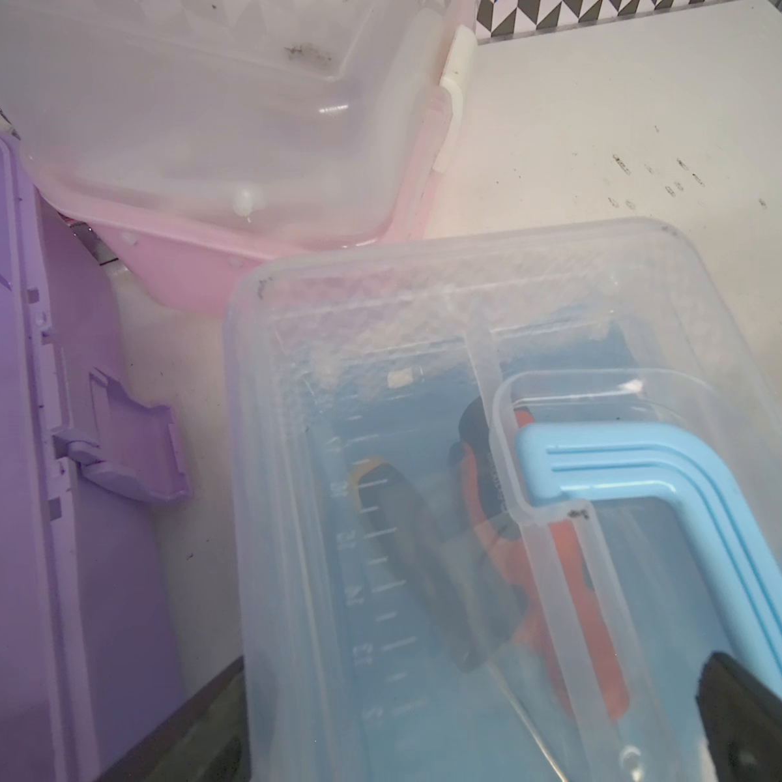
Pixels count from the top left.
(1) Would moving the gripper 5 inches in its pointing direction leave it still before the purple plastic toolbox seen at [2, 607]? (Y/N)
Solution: N
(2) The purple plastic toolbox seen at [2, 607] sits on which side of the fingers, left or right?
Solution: Pretty sure it's left.
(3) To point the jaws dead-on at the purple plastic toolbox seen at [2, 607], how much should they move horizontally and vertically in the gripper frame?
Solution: It's 7.6 inches left and 2.6 inches down in the gripper's frame.
